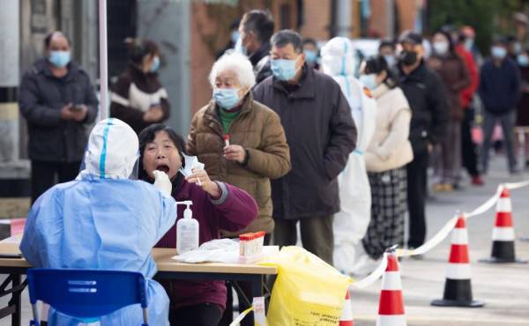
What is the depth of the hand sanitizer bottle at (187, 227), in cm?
1264.0
